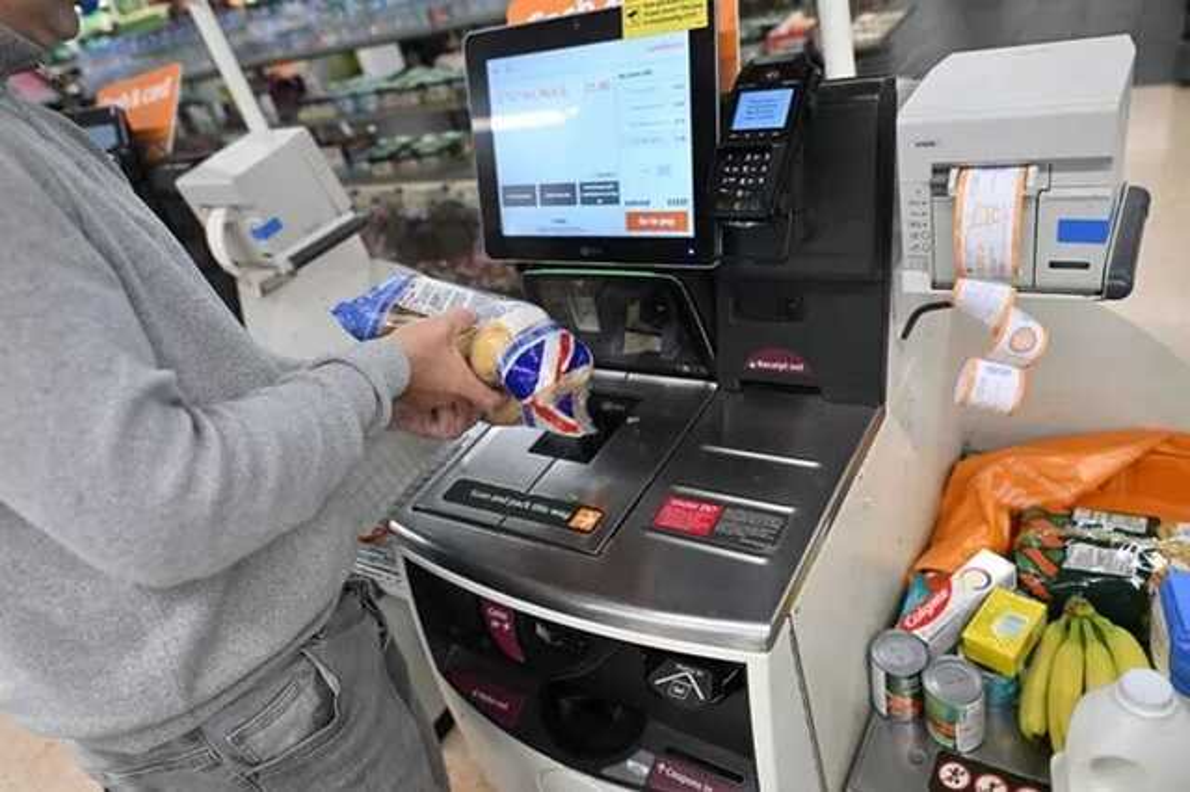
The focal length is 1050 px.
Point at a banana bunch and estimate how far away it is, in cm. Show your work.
Location: (1073, 668)
Edge pixels: (1023, 733), (1109, 621)
Apparent size = sqrt((1109 - 1023)**2 + (733 - 621)**2) = 141 px
True size ~ 16.0 cm
Depth = focal length * true size / apparent size = 1050 * 16.0 / 141 = 119.1 cm
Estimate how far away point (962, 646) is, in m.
1.244
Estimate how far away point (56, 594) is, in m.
0.823
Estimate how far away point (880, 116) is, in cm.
103.5
